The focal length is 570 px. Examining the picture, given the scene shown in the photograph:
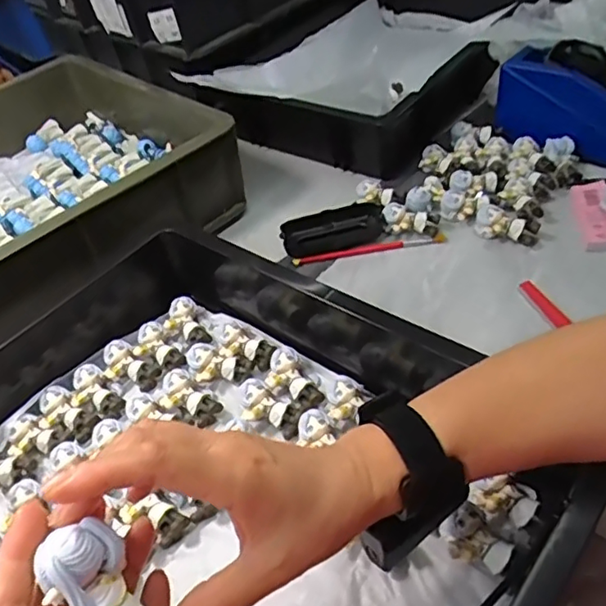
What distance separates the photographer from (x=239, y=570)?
0.813 ft

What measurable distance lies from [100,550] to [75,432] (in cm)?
27.5

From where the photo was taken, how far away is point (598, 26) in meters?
0.490

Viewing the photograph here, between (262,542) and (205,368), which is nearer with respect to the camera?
(262,542)

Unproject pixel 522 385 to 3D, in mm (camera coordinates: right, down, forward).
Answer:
(116, 43, 302)

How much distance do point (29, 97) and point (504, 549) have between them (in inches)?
30.99

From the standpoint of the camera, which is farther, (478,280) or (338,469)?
(478,280)

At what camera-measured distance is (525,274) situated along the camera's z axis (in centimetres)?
51.7

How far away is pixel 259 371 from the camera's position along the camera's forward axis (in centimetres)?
50.5

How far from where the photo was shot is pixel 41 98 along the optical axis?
793mm

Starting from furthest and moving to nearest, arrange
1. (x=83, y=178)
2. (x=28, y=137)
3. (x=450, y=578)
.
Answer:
(x=28, y=137) > (x=83, y=178) > (x=450, y=578)

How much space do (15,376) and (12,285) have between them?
8.5 cm

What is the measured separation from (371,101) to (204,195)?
205 mm

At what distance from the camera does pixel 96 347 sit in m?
0.537

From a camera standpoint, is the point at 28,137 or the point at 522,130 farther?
the point at 28,137

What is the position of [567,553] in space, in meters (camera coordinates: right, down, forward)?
(0.137, 0.129, 0.296)

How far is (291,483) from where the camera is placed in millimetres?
263

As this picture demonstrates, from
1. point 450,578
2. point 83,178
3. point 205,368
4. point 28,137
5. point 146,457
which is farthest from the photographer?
point 28,137

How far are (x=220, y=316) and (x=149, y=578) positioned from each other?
1.044 feet

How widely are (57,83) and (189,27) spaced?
0.236 metres

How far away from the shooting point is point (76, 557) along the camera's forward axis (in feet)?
0.725

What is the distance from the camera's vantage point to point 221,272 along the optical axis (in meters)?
0.577

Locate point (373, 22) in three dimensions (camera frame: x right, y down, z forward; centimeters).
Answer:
(9.9, -39.3, 80.2)
